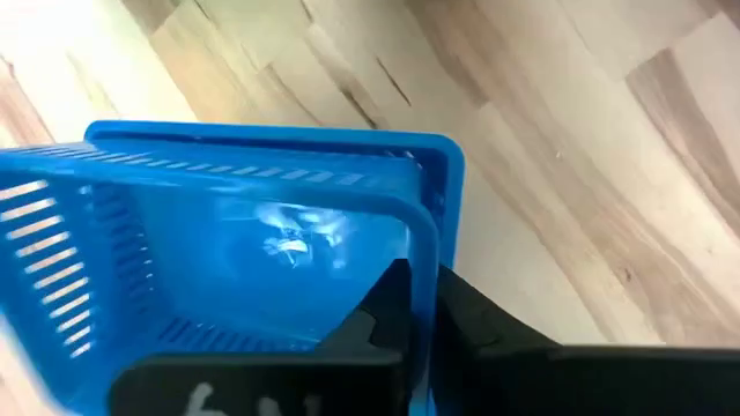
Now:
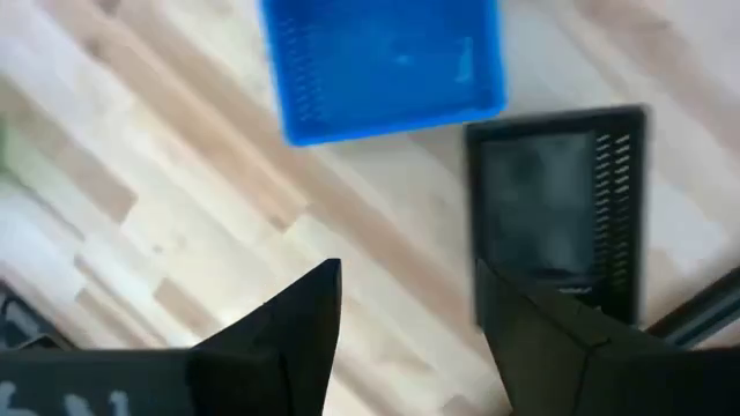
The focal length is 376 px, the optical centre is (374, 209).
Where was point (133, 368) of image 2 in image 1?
on the gripper
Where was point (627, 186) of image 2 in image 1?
out of view
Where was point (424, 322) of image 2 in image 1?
out of view
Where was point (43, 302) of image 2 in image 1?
out of view
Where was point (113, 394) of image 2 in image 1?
on the gripper
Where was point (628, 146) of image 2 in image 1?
out of view
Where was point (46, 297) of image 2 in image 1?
out of view
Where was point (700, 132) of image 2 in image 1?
out of view
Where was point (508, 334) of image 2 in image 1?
on the gripper
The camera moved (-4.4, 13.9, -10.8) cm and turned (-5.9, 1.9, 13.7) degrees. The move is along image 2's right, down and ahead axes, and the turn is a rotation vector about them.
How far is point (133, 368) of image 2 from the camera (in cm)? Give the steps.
In image 1: it moves with the camera, so can't triangulate
Depth ≈ 3.5 cm
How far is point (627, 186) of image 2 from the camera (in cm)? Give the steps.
In image 1: out of view, so can't triangulate
Depth ≈ 27.2 cm
